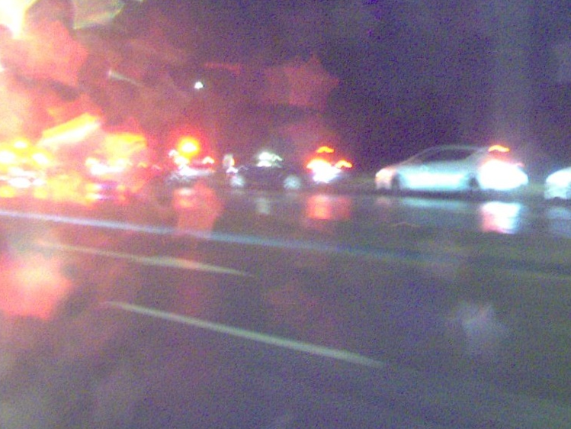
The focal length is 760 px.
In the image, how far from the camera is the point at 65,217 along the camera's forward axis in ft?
51.2

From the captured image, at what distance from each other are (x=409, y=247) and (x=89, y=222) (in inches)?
286

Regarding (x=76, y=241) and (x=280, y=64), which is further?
(x=280, y=64)

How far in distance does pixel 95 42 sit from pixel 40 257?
36.3 meters

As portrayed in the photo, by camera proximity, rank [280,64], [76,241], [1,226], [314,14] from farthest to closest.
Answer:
[280,64] → [314,14] → [1,226] → [76,241]

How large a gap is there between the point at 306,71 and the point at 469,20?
45.2 ft

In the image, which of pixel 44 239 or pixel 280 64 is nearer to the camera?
pixel 44 239

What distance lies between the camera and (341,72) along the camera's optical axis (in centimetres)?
4548

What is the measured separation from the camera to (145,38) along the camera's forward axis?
45068mm

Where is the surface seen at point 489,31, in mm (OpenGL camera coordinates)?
(9855, 8513, -35442)

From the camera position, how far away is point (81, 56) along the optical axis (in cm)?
4422

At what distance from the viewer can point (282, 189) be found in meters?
24.8

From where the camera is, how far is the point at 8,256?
1106 cm

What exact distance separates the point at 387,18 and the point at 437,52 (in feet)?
29.6

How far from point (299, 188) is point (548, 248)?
51.0 feet

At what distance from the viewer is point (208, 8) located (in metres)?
38.0

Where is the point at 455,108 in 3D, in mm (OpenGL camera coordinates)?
(7982, 4786, -34835)

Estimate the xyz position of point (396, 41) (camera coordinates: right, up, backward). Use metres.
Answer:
(6.46, 9.69, -43.09)

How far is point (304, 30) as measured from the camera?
43550mm

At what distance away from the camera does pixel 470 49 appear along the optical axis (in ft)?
115

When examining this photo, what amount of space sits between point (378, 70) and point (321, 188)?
2126 centimetres

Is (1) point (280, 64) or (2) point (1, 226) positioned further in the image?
(1) point (280, 64)

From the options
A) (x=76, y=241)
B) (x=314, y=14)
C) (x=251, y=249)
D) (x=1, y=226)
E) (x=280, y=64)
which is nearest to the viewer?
(x=251, y=249)
